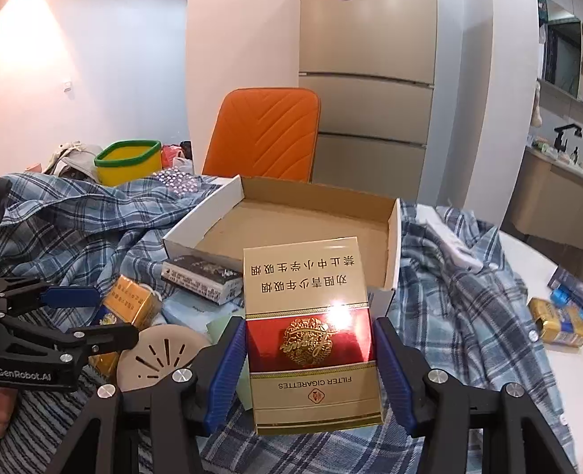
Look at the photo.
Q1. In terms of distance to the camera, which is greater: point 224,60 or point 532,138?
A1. Point 224,60

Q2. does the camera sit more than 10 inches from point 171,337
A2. Nope

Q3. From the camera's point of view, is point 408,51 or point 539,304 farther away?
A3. Point 408,51

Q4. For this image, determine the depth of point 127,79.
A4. 85.7 inches

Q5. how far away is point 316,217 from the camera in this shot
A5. 15.0 inches

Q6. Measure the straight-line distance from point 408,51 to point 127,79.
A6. 110.0 inches

